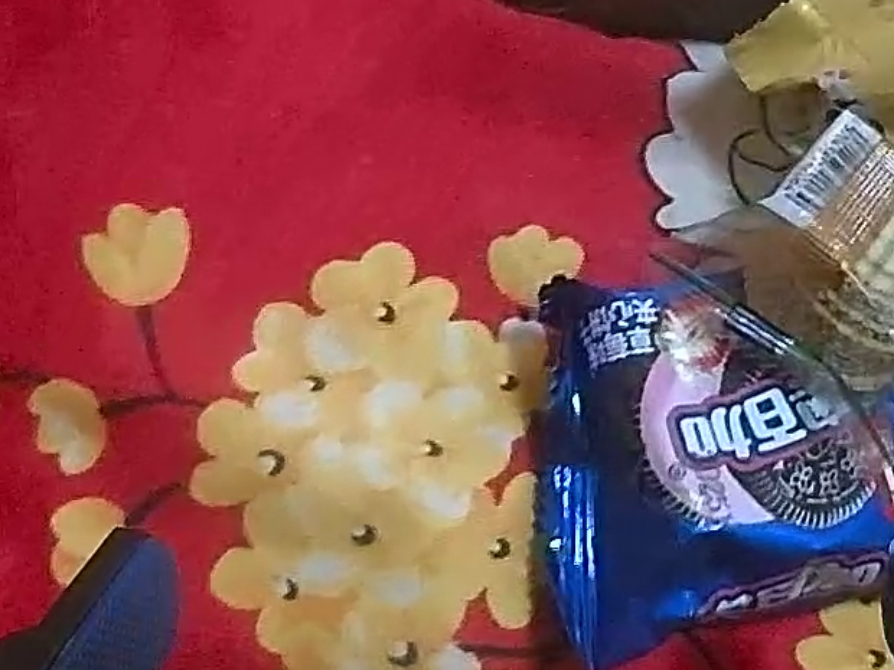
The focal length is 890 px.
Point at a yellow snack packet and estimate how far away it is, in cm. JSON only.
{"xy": [857, 20], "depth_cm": 15.1}
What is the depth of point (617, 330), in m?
0.139
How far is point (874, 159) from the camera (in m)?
0.144
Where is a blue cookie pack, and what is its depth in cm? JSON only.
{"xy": [713, 483], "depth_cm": 13.0}
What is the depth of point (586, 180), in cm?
16.6
